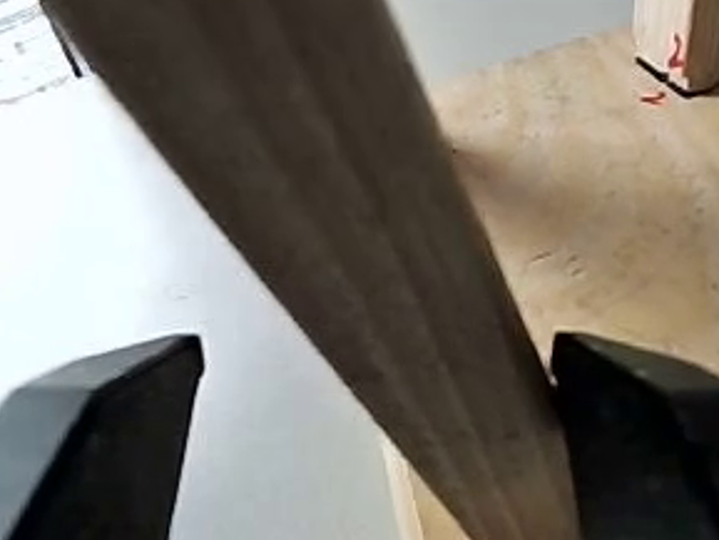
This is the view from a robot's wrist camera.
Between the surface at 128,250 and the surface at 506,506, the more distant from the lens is the surface at 128,250.
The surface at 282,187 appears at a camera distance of 0.06 m.
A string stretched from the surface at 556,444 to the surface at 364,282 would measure 0.04 m.
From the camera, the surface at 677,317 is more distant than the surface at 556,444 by 0.05 m.
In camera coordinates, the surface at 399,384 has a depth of 0.08 m.
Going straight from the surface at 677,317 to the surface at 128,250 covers 0.22 m.
